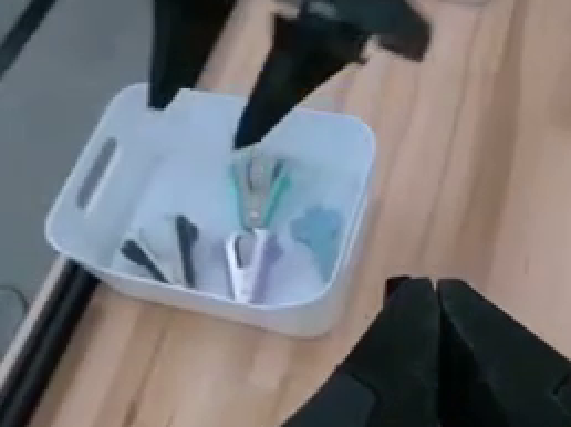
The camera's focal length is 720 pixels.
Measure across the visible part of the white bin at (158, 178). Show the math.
True span ≈ 20.5 cm
Opposite edges: (69, 175), (360, 233)
Apparent span = √((360 - 69)² + (233 - 175)²) = 297 px
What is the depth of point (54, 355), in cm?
49.4
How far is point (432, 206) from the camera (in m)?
0.54
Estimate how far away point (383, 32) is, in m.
0.32
